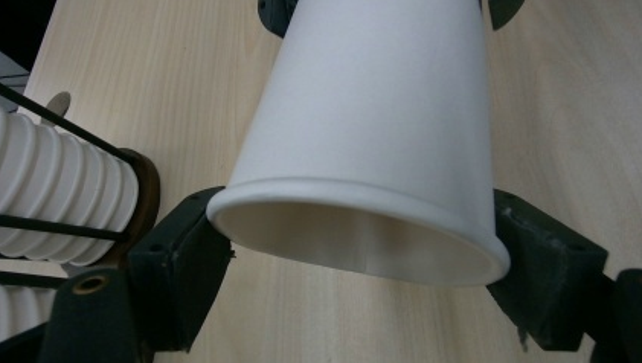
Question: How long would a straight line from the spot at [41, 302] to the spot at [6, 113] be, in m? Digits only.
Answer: 0.110

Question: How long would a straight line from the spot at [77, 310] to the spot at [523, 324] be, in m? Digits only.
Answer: 0.088

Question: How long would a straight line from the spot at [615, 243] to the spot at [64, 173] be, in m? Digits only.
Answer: 0.289

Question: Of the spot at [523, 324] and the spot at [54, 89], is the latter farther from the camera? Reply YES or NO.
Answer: YES

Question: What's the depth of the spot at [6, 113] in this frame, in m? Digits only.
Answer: 0.190

